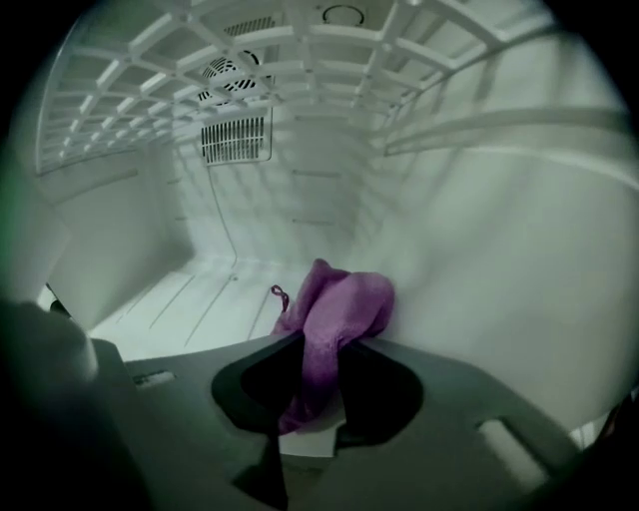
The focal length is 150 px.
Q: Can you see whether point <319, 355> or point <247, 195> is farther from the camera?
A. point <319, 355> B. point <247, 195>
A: B.
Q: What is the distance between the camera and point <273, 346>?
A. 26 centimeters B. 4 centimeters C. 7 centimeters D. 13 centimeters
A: C.
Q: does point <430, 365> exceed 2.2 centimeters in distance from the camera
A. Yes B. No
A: A.
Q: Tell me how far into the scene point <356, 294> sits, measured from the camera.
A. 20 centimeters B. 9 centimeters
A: B.
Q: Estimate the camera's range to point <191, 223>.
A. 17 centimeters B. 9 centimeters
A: A.
